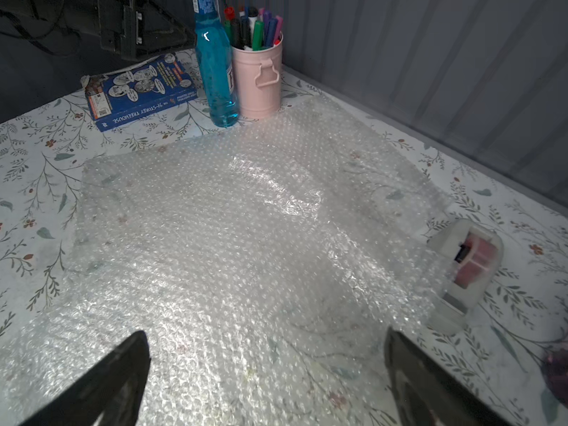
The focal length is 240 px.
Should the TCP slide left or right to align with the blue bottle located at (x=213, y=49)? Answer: left
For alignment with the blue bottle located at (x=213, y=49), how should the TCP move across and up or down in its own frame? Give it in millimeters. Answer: left: 85mm, up: 125mm
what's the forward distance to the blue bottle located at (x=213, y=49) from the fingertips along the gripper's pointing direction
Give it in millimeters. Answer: 338mm
